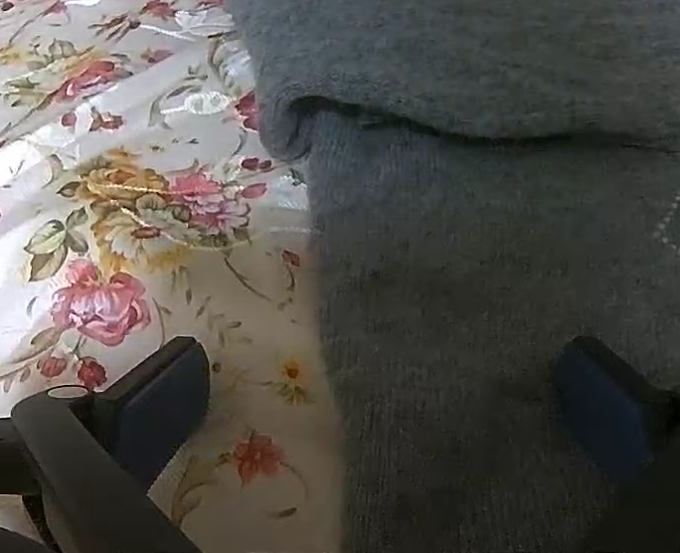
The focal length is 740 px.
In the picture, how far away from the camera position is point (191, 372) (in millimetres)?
134

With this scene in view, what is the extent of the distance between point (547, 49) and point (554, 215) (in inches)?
2.94

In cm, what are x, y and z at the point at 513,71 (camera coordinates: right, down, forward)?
(5.0, -5.9, 20.4)

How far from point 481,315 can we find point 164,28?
0.17m

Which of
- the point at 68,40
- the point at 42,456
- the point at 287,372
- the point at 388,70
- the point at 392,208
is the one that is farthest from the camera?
the point at 68,40

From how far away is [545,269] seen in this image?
0.16 m

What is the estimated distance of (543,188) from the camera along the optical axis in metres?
0.18

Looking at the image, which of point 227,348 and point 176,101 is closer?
point 227,348

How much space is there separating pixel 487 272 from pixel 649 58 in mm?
115

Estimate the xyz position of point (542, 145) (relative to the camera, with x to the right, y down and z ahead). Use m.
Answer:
(0.054, -0.034, 0.190)

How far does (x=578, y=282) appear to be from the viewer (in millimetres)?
154

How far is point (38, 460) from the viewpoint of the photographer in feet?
0.28

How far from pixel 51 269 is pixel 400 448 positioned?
9.5cm

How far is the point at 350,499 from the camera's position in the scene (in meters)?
0.13

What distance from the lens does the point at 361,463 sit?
0.428 feet

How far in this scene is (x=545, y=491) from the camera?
123 millimetres

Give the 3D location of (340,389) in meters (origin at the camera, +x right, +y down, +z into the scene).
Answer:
(0.000, 0.022, 0.142)

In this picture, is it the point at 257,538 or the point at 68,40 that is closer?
the point at 257,538

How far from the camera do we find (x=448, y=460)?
5.06 inches

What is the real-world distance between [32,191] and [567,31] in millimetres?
175

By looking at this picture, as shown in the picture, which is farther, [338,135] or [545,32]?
[545,32]

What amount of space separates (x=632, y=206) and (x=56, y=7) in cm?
23.7

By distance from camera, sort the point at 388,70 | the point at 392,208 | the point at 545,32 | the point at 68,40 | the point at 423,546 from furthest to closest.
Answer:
the point at 68,40 > the point at 545,32 > the point at 388,70 > the point at 392,208 > the point at 423,546
